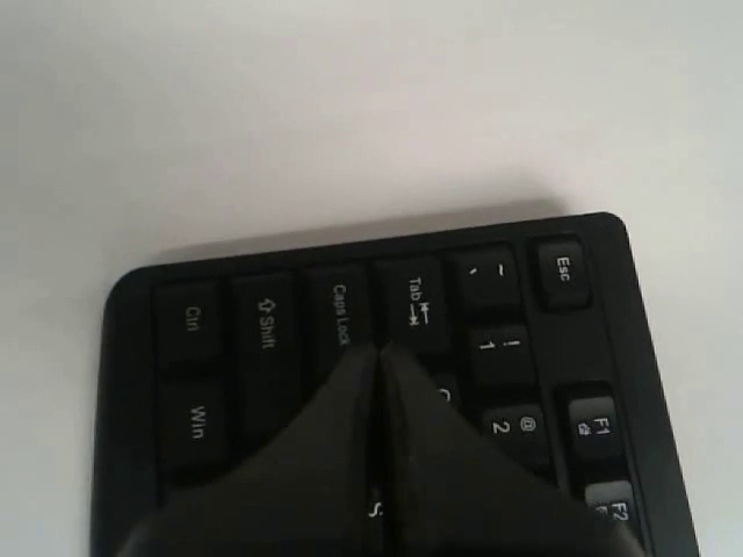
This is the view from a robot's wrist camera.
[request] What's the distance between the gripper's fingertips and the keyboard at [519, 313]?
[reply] Roughly 4.6cm
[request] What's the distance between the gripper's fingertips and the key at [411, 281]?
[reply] Roughly 3.8cm
